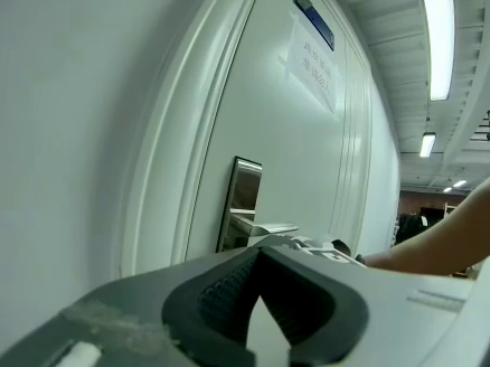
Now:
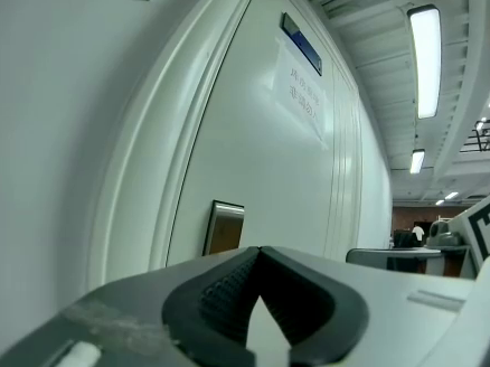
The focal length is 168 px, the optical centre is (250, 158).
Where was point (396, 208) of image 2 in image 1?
[404, 192]
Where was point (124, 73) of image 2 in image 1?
[156, 42]
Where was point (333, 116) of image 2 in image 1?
[345, 92]
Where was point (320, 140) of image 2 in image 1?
[332, 113]
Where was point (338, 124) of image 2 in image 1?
[349, 101]
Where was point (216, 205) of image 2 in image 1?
[238, 161]
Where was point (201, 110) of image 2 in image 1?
[224, 77]
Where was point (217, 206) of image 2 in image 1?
[239, 162]
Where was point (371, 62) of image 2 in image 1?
[384, 40]
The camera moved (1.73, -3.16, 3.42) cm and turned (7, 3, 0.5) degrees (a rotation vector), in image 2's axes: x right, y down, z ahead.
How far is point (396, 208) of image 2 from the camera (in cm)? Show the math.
In image 1: (404, 192)
Lens distortion: too large to triangulate
Estimated depth ≈ 365.0 cm
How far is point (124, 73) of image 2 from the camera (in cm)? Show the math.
In image 1: (156, 42)
Lens distortion: too large to triangulate
Estimated depth ≈ 18.8 cm
